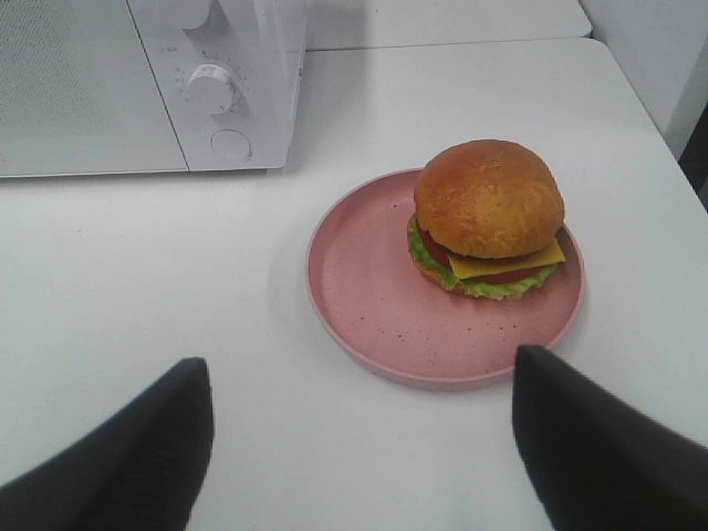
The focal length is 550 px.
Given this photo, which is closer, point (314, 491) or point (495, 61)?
point (314, 491)

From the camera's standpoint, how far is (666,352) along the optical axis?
40.0cm

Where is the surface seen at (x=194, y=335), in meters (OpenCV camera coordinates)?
(-0.123, 0.069, 0.427)

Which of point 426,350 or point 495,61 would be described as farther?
point 495,61

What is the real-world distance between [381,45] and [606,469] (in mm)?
686

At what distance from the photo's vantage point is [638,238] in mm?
473

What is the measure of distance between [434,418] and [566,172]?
28.7 centimetres

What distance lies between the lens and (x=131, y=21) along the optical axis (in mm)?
410

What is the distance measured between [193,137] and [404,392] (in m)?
0.284

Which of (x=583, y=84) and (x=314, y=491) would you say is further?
(x=583, y=84)

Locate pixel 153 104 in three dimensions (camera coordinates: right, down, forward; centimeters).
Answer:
(-16.7, -11.8, 46.4)

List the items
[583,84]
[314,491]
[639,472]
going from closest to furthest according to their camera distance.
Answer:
[639,472] → [314,491] → [583,84]

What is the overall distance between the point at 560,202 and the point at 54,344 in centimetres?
38.9

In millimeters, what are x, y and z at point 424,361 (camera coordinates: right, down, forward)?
(51, 83, 399)

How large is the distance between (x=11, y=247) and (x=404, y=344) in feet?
1.177

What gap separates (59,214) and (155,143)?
4.69 inches

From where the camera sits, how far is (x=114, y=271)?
0.472 meters

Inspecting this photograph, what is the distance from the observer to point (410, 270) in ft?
1.494

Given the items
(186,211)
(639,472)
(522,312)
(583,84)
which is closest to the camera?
(639,472)

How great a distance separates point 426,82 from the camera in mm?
646

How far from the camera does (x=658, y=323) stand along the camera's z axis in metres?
0.417

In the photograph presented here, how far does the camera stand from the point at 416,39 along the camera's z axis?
0.714 m

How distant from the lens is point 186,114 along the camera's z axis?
47.1cm
